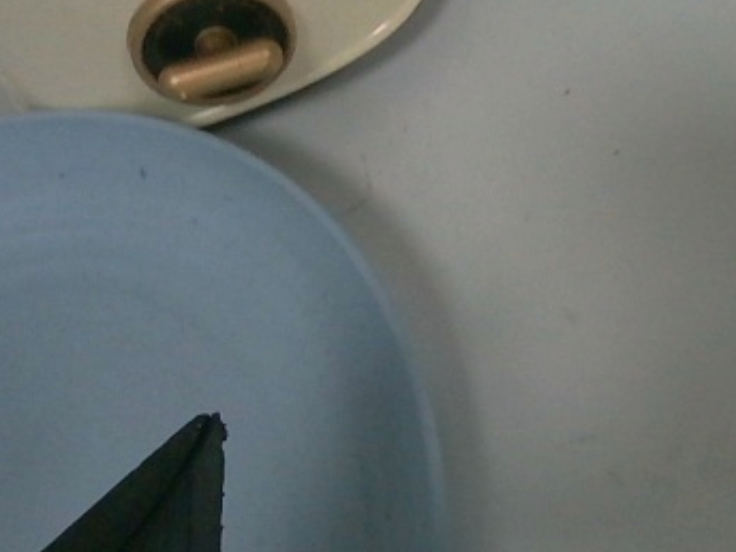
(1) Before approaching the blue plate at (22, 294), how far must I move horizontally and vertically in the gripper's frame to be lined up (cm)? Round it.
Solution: You'd move 13cm left and 6cm down.
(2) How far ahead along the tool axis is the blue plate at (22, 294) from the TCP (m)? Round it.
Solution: 0.11m forward.
